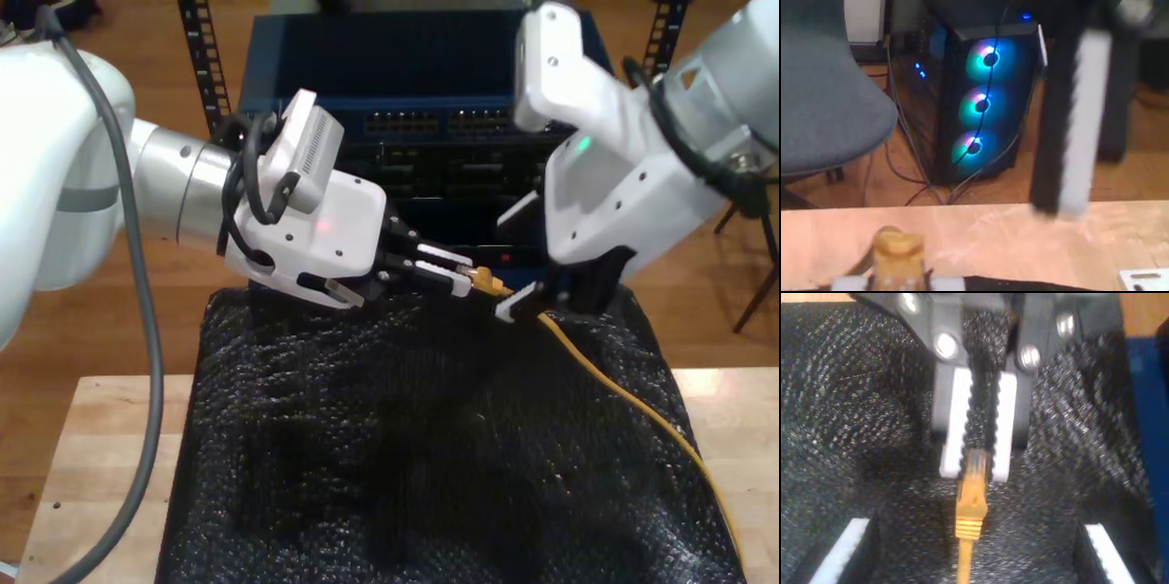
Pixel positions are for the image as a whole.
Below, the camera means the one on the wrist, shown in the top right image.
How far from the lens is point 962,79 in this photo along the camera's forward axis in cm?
160.8

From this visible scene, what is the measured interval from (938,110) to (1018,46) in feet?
0.83

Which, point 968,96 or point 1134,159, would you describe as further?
point 1134,159

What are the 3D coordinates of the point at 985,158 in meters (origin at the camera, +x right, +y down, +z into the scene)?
(0.028, 0.032, 1.805)

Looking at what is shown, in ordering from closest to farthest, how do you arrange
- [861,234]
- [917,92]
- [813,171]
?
[861,234], [813,171], [917,92]

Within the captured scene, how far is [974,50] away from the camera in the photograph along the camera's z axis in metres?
1.56

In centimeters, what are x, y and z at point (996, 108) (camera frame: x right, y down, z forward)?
(5.1, -9.2, 170.8)

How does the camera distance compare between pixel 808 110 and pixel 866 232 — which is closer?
pixel 866 232

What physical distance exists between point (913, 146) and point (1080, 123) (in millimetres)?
1773

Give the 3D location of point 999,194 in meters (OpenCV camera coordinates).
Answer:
(0.063, 0.127, 1.820)

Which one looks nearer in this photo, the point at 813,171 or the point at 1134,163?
the point at 813,171

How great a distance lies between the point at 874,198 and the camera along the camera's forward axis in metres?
1.75

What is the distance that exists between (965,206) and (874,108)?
584mm

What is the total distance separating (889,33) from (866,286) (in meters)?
1.99

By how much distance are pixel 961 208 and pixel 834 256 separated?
15.1 centimetres

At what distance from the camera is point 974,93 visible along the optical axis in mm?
1647

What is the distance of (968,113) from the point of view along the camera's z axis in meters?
1.69

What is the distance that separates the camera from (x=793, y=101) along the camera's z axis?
125.4cm

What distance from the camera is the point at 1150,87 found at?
2.37 metres

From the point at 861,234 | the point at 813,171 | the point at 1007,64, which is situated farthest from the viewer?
the point at 1007,64

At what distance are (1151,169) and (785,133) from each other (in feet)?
3.85

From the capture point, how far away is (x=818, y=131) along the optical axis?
1196mm

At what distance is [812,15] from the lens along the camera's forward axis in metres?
1.44
